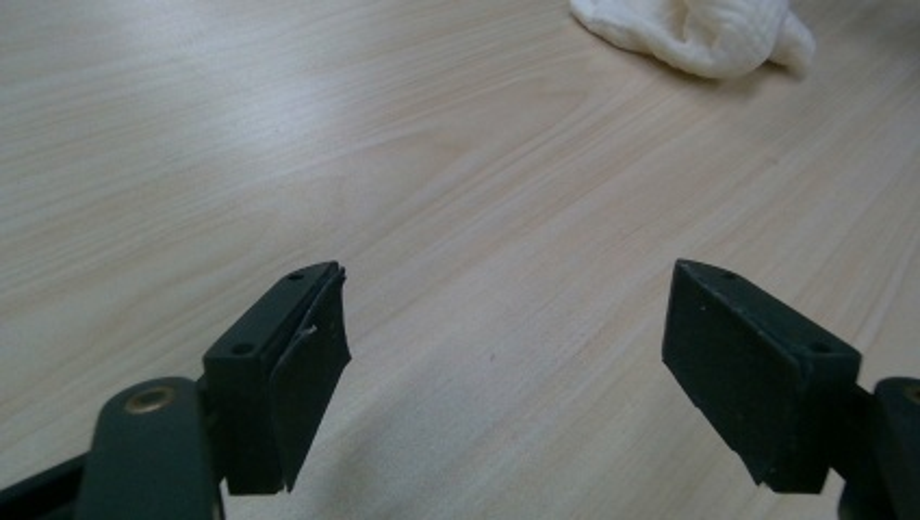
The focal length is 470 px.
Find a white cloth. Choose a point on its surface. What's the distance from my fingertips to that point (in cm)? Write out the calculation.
Where the fingertips would meet: pixel (500, 291), depth ≈ 11.4 cm
White cloth: pixel (701, 33), depth ≈ 24.9 cm
Ahead = object depth − fingertip depth = 24.9 − 11.4 = 13.5 cm
Right of the fingertips ≈ 11.9 cm
Down from the fingertips ≈ -12.9 cm
Total distance = √(ahead² + right² + down²) = √(13.5² + 11.9² + (-12.9)²) = 22.1 cm
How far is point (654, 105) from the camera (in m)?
0.24
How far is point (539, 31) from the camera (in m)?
0.27
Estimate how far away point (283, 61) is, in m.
0.23
